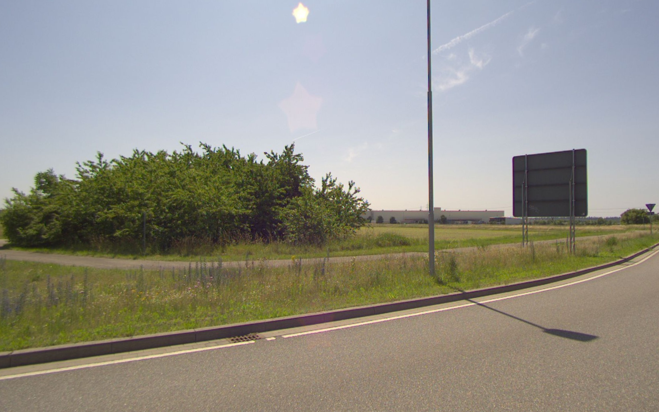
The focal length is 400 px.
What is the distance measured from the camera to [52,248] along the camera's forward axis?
82.5ft

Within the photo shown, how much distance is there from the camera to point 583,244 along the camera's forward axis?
21.8 metres

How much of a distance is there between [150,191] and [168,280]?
16227mm

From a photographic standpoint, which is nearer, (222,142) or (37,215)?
(37,215)

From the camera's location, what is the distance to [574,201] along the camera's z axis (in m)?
18.6

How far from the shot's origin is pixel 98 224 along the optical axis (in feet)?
89.7

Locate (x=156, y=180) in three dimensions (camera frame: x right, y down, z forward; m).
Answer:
(-10.76, -1.52, 24.40)

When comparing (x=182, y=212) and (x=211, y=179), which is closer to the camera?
(x=182, y=212)

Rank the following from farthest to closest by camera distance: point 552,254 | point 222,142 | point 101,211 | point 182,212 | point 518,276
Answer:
point 222,142 → point 101,211 → point 182,212 → point 552,254 → point 518,276

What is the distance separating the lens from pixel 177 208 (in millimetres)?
22860

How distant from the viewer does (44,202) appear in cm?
2740

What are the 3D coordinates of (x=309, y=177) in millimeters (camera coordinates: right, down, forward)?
(-1575, -2094, 30375)

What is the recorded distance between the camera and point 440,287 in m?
8.54

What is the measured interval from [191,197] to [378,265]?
1523cm

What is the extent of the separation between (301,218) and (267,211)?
9.62 ft

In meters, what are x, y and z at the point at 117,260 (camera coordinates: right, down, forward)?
(-9.83, 2.41, 18.19)

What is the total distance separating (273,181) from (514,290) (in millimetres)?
17741

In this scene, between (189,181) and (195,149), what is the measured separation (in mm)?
10259

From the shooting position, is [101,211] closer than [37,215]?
Yes

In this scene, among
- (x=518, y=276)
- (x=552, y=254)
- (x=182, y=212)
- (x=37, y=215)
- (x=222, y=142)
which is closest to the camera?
(x=518, y=276)

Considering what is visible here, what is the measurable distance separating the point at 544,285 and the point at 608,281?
1.70 m

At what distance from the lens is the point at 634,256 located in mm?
16786

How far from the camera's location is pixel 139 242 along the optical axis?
24.1 meters
